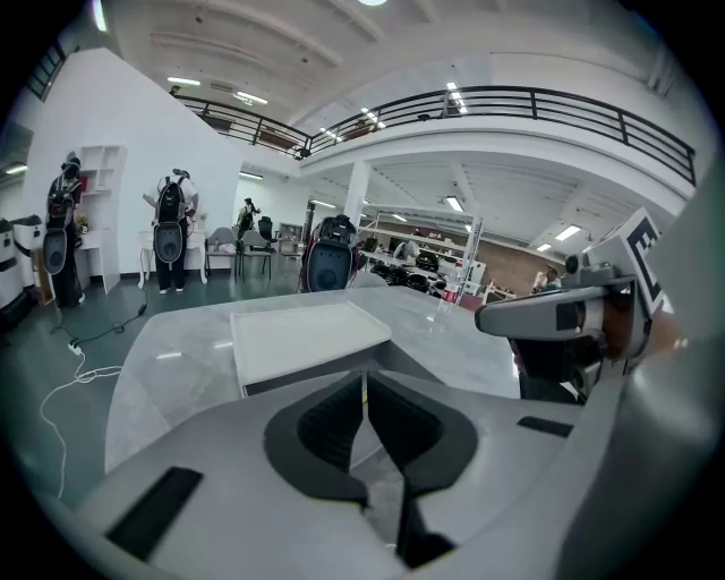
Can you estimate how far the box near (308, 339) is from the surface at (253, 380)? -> roughly 10.2 cm
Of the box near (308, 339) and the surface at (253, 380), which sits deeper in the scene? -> the box near (308, 339)
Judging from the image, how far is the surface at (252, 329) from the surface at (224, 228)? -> roughly 301.8 cm
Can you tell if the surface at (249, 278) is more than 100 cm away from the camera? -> yep
